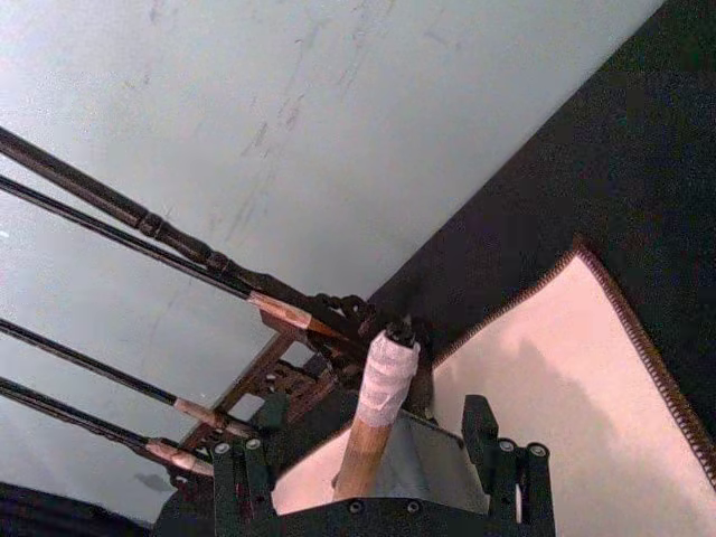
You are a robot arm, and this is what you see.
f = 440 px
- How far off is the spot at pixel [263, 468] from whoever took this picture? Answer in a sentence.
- The estimated depth of the spot at pixel [263, 468] from the camera is 13.1 centimeters.
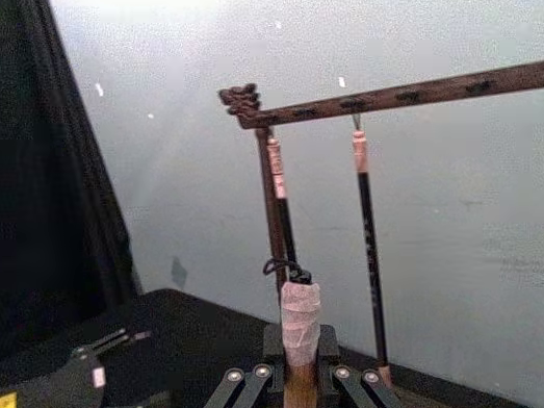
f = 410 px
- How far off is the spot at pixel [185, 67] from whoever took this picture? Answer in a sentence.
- The estimated depth of the spot at pixel [185, 67] from the camera is 65.9 centimeters.
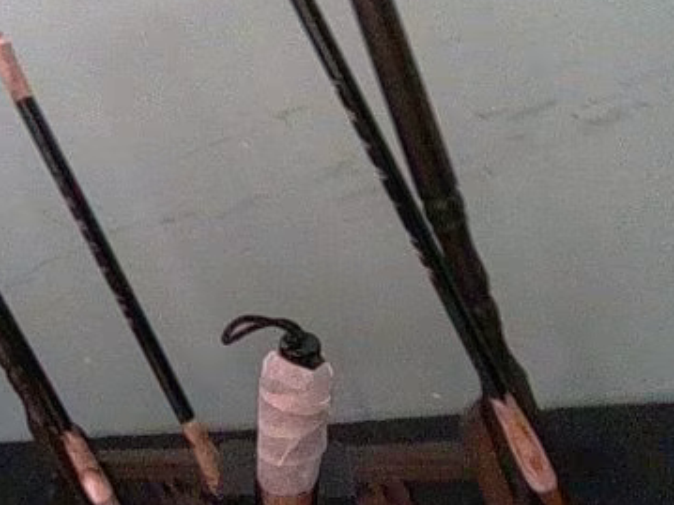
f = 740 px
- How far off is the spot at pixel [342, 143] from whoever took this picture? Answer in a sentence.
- The estimated depth of the spot at pixel [342, 143] from the camera is 42.7 centimeters.
